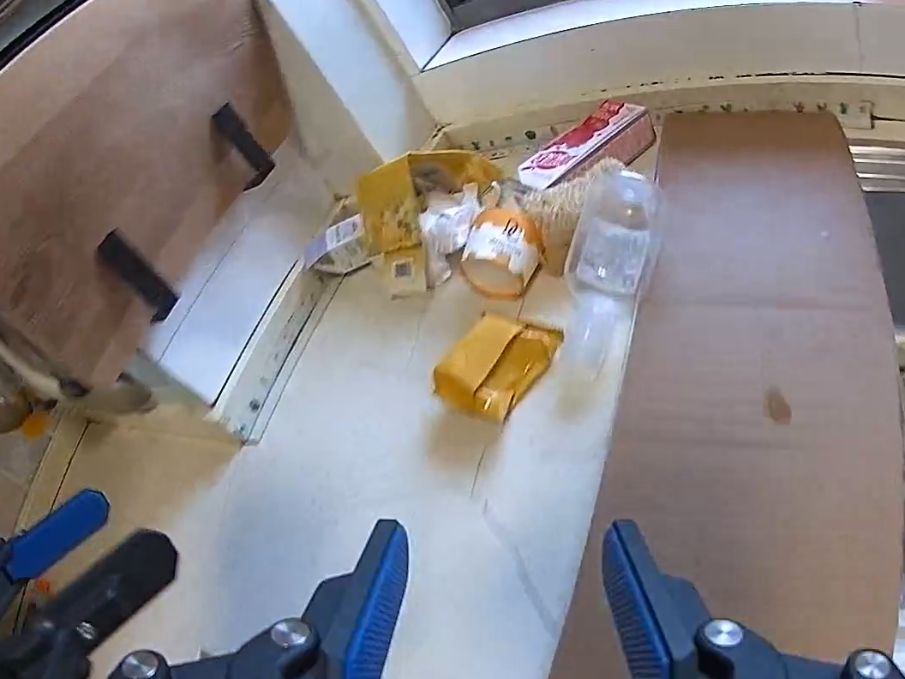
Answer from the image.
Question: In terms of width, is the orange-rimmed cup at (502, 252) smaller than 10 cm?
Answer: Yes.

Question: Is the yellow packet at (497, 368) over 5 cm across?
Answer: Yes.

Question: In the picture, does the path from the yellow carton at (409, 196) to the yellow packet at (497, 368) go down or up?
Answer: Down.

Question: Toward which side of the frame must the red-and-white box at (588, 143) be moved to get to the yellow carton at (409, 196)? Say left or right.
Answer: Left.

